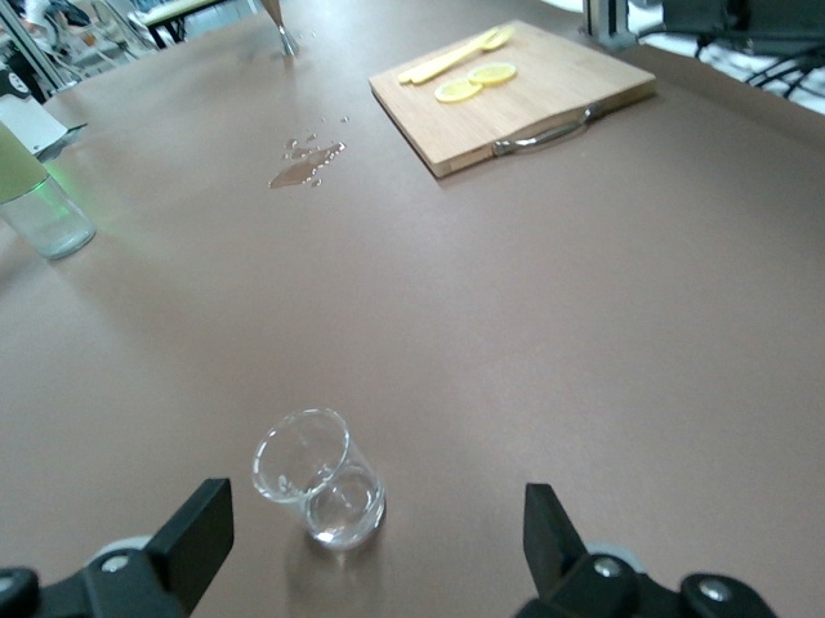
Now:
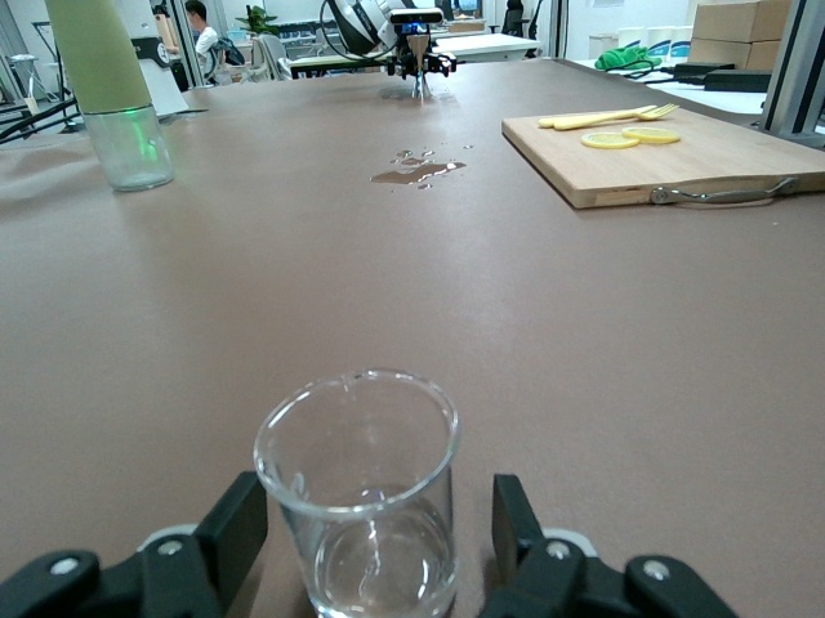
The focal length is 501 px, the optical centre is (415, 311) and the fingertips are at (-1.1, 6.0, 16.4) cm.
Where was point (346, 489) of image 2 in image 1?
[310, 475]
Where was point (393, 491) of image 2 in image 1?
[333, 465]
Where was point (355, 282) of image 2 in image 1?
[284, 305]
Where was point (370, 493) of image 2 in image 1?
[323, 471]
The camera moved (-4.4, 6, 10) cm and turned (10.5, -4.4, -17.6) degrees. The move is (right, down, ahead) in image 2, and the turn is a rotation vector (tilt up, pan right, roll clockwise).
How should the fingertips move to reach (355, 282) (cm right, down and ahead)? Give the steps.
Same point in image 1: (284, 305)
Lens distortion: small
Without the rotation = (284, 305) rotated by (-10.5, 4.4, 17.6) degrees = (317, 362)
Parallax in y = 362 − 282 = 80 px
Pixels from centre = 362 − 311 = 51 px
Depth = (focal length × move down − pixels from centre × move ahead) / parallax = (501 × 6 − 51 × 10) / 80 = (3006 − 510) / 80 = 2496 / 80 = 31.2 cm
Right of the camera = (x − centre x) × depth / focal length = (355 − 415) × 31.2 / 501 = -3.7 cm
Down from the camera = (y − centre y) × depth / focal length = (282 − 311) × 31.2 / 501 = -1.8 cm
From the fingertips = (right, down, depth) − fingertips = (-3.7, -1.8, 31.2) − (-1.1, 6.0, 16.4) = (-2.6, -7.8, 14.8) cm
Between the fingers? no
